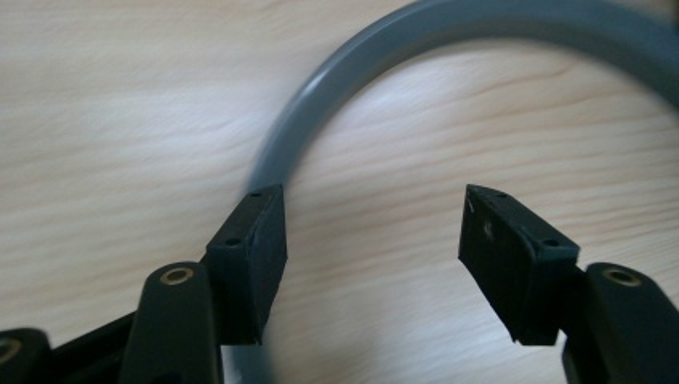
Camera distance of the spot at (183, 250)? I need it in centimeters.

13.2

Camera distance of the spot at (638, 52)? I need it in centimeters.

16.6

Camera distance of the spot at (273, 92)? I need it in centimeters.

14.6

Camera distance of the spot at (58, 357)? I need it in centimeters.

6.0

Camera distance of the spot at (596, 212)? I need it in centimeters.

15.5

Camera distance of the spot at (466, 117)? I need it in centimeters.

15.4

